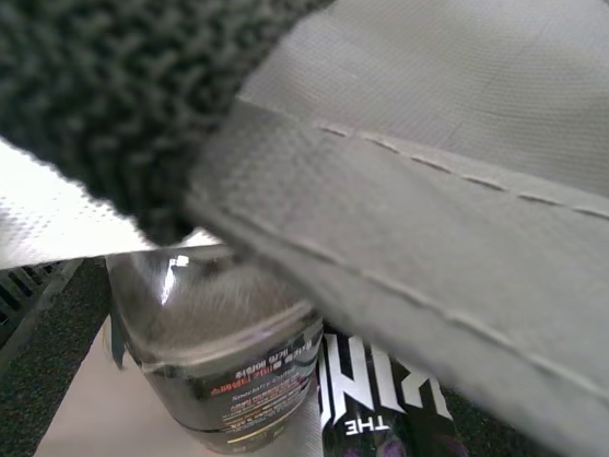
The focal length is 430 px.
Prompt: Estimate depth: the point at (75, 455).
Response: approximately 24.1 cm

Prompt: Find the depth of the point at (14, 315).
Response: approximately 7.8 cm

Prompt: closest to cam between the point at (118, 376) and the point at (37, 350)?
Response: the point at (37, 350)

